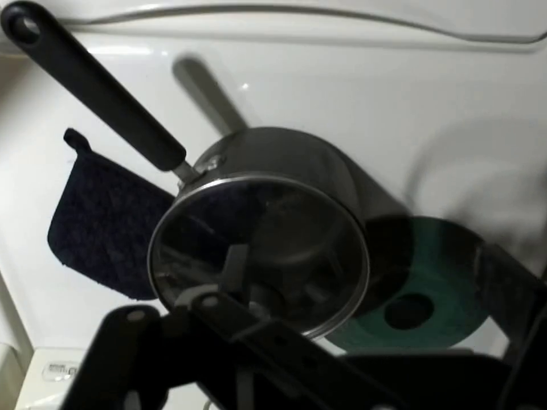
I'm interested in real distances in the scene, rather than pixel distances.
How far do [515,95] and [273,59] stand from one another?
23.0 centimetres

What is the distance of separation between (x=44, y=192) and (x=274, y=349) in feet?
1.518

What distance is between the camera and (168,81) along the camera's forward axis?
15.83 inches

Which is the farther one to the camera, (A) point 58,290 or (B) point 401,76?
(A) point 58,290

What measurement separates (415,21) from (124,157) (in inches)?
12.32

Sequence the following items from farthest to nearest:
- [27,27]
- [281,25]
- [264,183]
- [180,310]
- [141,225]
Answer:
[141,225]
[281,25]
[264,183]
[27,27]
[180,310]

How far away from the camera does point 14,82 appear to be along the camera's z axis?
0.409 metres

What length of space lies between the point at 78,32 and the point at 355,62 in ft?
0.838

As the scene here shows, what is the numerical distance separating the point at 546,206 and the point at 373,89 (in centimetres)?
24.0

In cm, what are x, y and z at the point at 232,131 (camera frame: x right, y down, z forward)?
(-4.1, -7.4, 42.6)

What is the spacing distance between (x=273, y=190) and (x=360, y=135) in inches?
5.83

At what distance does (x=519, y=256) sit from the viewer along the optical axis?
0.490 m

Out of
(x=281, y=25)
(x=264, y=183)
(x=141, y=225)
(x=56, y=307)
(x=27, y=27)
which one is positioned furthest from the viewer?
(x=56, y=307)

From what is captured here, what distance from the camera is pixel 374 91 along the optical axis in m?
0.396

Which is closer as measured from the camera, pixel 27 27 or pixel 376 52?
pixel 27 27

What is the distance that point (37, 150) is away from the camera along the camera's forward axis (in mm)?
445

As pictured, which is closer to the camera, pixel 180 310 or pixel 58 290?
pixel 180 310

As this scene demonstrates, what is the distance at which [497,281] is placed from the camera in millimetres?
140

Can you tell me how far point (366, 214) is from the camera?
470 millimetres

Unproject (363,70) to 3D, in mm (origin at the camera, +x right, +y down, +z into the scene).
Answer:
(83, -125, 386)

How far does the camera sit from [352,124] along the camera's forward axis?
1.362 feet

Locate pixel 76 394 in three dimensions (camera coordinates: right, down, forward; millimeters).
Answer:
(-39, 37, 83)

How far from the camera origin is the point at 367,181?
0.447 m
